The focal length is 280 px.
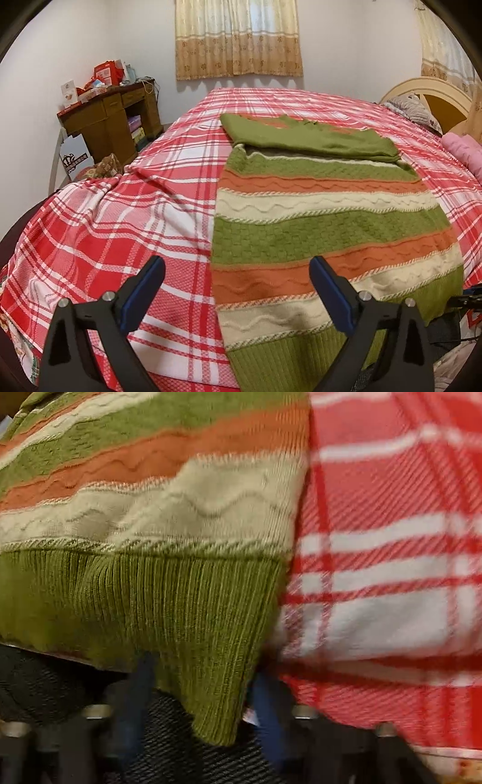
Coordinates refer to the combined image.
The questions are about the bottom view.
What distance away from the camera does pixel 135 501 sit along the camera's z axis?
0.11 metres

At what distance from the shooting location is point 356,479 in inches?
3.26

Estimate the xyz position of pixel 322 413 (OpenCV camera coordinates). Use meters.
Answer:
(0.037, -0.071, 0.097)

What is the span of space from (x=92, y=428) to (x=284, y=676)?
0.19m

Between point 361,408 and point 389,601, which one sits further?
point 361,408

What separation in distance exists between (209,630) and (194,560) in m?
0.02

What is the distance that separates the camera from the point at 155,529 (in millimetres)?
95

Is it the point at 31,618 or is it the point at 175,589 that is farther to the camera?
the point at 31,618

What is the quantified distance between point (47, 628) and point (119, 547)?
6.0cm

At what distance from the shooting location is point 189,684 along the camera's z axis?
0.09m

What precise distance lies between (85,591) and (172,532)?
0.04 meters

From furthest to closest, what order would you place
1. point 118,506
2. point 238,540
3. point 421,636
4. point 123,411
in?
point 123,411, point 118,506, point 238,540, point 421,636

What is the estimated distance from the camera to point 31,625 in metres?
0.11

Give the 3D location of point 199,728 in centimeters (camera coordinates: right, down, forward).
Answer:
(-1.3, 4.9, 8.9)

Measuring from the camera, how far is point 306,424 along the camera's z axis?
0.10 m

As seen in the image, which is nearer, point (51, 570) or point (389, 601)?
point (389, 601)

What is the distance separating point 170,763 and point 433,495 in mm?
133

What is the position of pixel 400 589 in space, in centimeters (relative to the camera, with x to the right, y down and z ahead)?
(4.6, 0.0, 7.1)

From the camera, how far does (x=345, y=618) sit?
0.08 m

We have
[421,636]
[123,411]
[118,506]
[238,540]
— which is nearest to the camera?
[421,636]

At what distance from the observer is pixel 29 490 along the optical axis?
15.3cm

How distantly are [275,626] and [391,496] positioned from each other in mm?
56

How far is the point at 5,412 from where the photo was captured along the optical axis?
999mm
